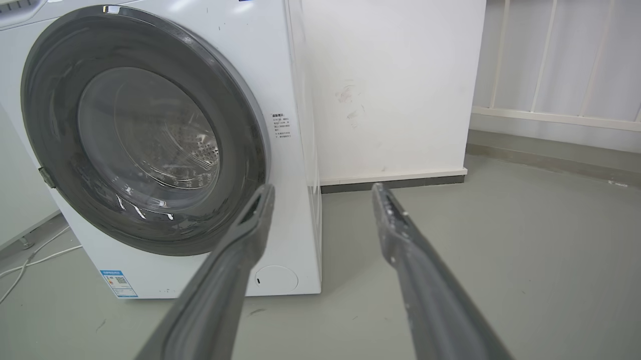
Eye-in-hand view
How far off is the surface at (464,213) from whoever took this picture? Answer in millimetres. The surface at (464,213) lies at roughly 1001 millimetres from the camera.
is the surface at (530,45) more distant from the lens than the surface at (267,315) Yes.
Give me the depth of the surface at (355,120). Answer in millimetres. The surface at (355,120) has a depth from the camera of 1109 millimetres.
